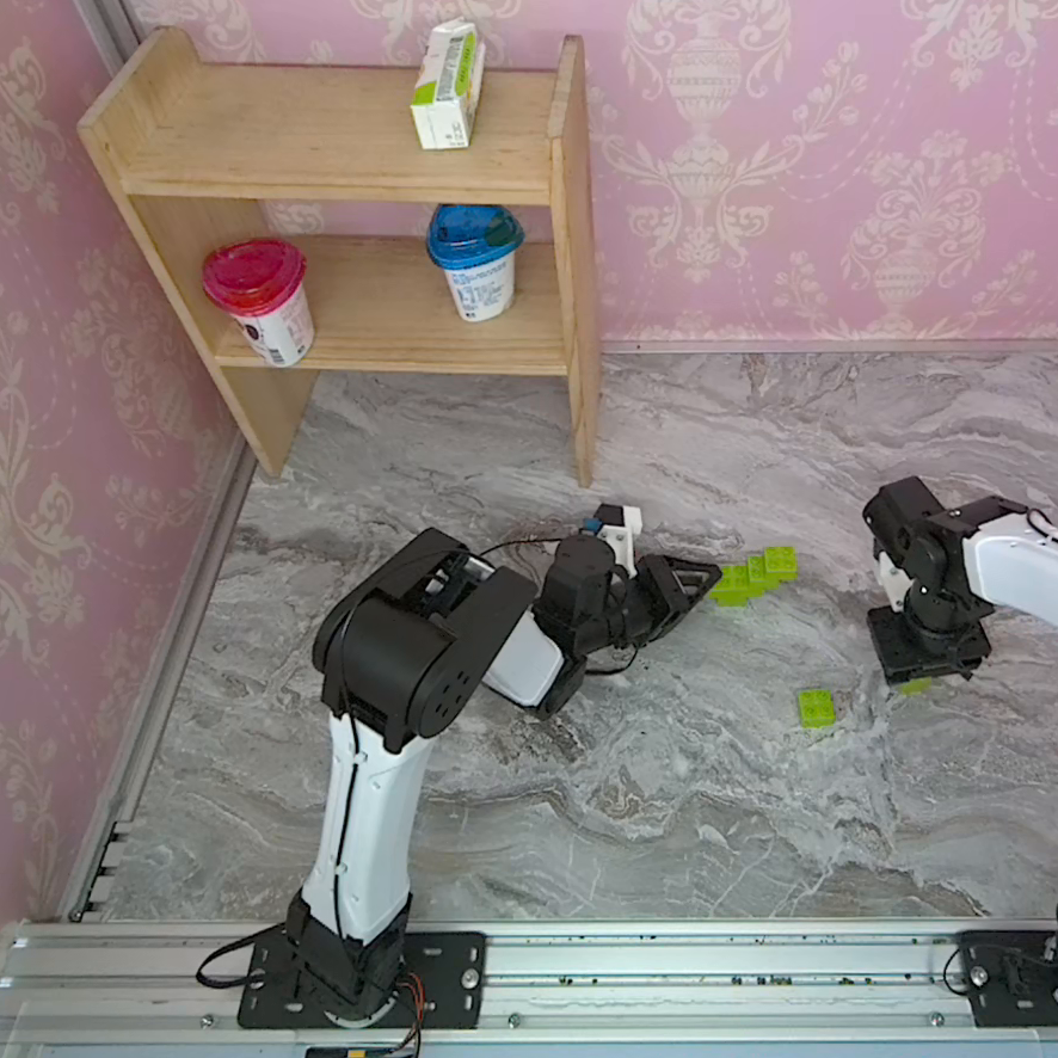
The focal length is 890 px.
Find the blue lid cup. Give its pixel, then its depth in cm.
(475, 244), 88.9 cm
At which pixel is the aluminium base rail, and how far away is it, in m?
(843, 1015), 0.745 m
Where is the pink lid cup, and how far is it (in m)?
(262, 283), 0.838 m
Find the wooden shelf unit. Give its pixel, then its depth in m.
(293, 222), 1.107 m
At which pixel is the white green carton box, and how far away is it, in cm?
(446, 98), 76.2 cm
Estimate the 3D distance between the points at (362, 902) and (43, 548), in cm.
46.3
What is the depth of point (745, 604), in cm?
98.0
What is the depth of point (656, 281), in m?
1.173
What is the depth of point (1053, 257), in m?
1.143
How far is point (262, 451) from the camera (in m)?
1.054
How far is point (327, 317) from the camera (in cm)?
97.8
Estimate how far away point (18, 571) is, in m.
0.787
